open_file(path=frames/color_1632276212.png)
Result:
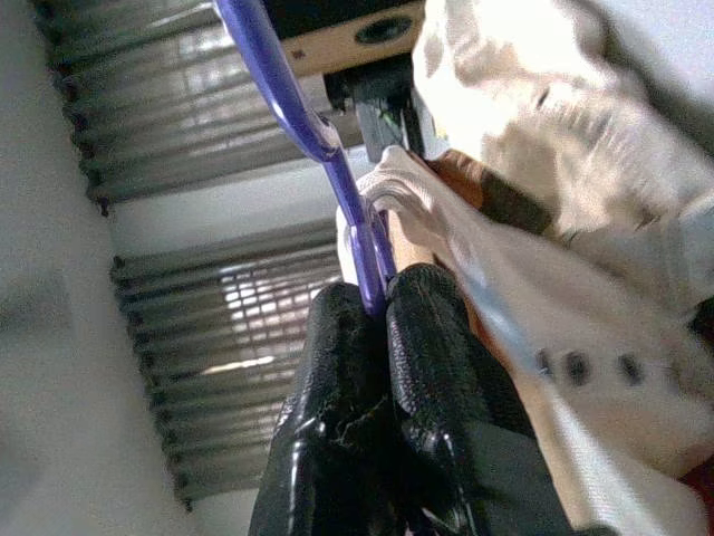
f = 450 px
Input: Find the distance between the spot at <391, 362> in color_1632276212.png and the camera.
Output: Maybe 7.1 cm.
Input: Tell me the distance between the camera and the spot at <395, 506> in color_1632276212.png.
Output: Looks like 6.1 cm.
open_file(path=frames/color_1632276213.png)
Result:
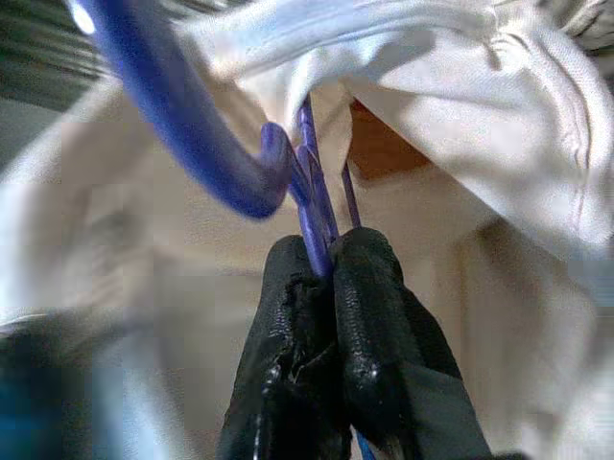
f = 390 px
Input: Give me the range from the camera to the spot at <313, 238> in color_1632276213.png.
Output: About 8.2 cm from the camera.
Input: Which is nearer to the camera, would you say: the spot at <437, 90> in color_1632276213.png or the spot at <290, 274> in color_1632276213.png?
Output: The spot at <290, 274> in color_1632276213.png is closer to the camera.
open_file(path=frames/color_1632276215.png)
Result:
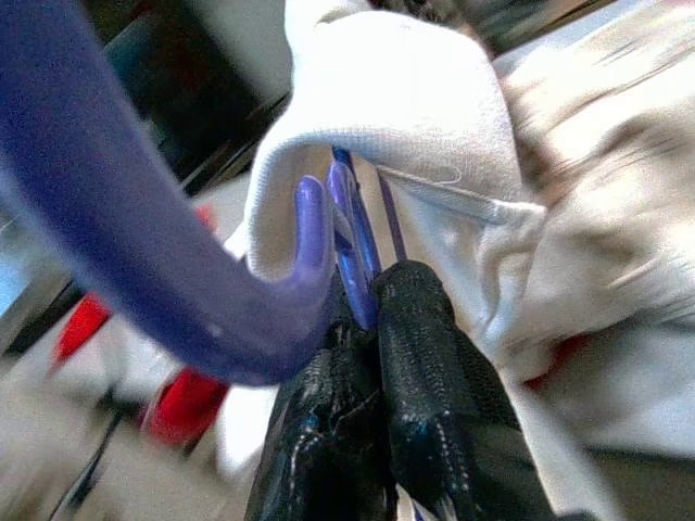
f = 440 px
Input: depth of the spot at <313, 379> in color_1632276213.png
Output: Roughly 6.1 cm.
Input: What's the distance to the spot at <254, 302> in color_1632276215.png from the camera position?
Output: Estimated at 6.3 cm.
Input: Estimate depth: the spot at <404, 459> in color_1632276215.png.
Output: 5.7 cm or so.
